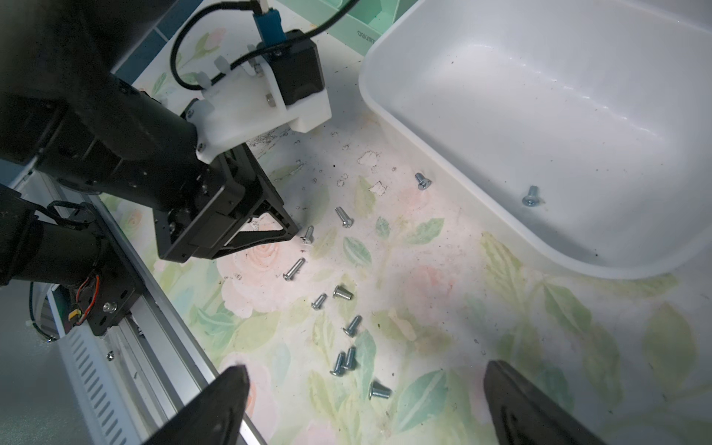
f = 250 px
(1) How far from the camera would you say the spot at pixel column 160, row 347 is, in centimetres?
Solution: 27.4 centimetres
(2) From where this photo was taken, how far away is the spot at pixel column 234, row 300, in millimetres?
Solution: 264 millimetres
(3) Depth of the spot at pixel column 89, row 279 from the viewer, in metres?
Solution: 0.313 metres
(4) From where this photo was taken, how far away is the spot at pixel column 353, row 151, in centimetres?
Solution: 27.7 centimetres
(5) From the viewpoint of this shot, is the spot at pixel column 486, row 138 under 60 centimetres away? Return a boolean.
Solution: true
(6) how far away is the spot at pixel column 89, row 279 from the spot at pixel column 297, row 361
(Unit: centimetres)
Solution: 29.9 centimetres
